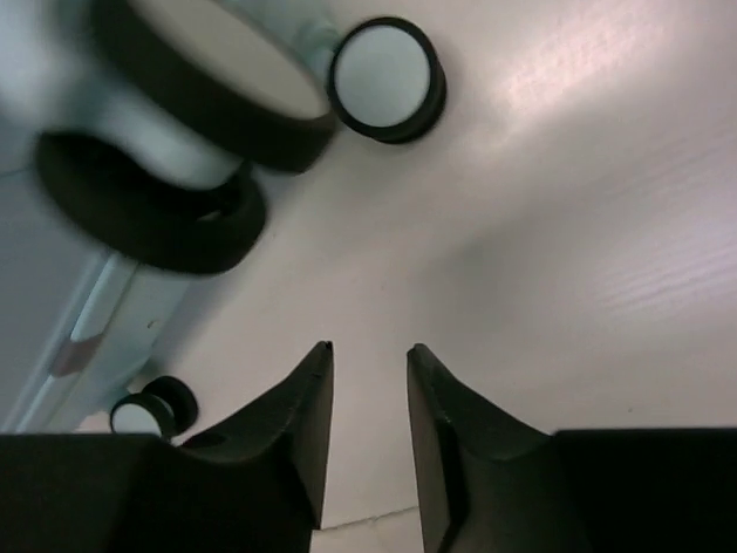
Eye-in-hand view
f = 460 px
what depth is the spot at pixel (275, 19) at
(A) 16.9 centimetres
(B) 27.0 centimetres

(B)

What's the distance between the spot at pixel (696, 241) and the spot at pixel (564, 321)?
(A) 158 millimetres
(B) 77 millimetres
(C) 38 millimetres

(B)

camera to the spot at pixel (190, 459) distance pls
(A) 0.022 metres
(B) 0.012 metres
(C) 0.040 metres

(C)

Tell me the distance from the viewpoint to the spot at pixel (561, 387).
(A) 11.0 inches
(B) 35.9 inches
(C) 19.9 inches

(A)

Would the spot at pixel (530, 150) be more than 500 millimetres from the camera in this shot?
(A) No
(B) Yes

(A)

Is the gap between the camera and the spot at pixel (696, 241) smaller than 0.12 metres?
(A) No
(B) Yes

(A)

